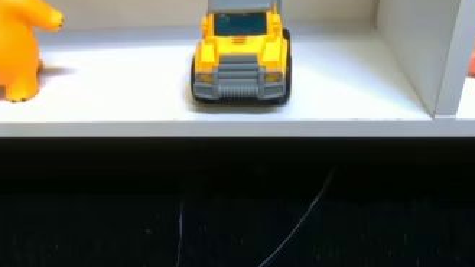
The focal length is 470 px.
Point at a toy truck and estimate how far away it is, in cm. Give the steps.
Position in the image: (240, 64)
Endpoints: (202, 37), (289, 37)
Span in the image = 289 - 202 = 87 px
Actual span ≈ 5.5 cm
Depth = focal length * actual span / span in the image = 470 * 5.5 / 87 = 29.7 cm
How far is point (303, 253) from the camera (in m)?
0.324
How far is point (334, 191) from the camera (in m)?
0.376
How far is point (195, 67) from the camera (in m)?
0.288
